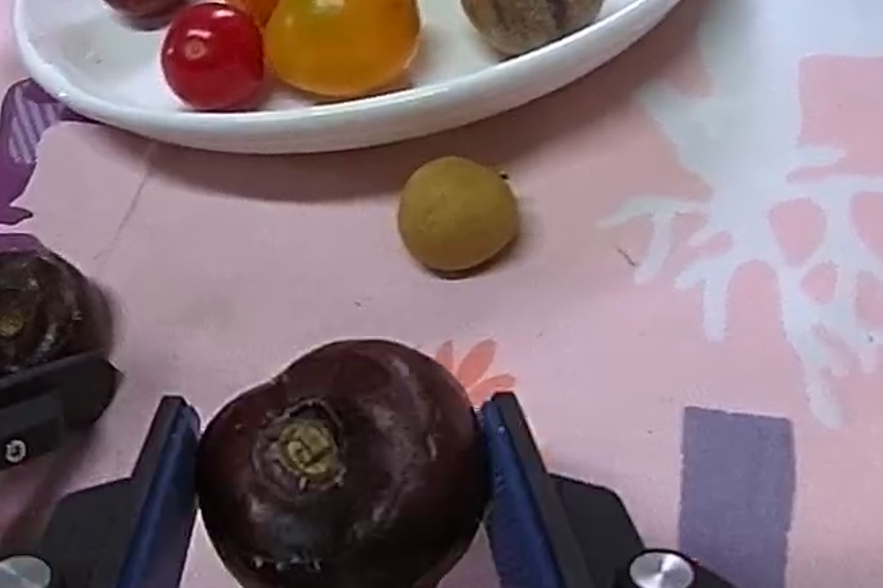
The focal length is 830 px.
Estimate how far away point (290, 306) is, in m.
0.201
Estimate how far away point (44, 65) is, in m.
0.240
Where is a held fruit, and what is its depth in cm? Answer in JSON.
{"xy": [343, 483], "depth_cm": 10.3}
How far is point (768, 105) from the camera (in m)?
0.201
